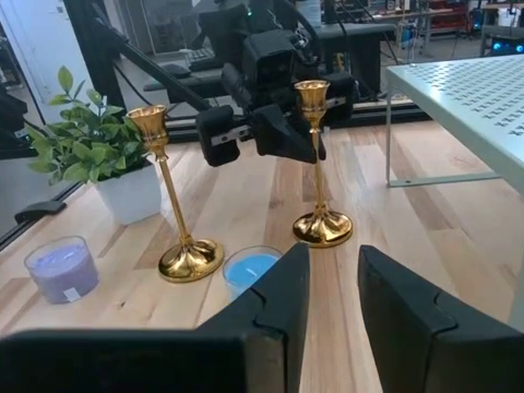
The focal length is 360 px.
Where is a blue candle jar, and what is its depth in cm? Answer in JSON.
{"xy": [250, 262], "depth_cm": 29.9}
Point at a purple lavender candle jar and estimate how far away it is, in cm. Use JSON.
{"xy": [58, 263], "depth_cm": 33.0}
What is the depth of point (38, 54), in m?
3.246
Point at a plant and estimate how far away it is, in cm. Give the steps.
Location: (90, 149)
Opposite edges: (57, 181), (111, 106)
Size in the image = √((111 − 57)² + (181 − 106)²) = 92 px
Actual size ≈ 9.8 cm
Distance = focal length × actual size ÷ size in the image = 360 × 9.8 ÷ 92 = 38.3 cm
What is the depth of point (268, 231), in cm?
40.9
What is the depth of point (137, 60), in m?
0.660
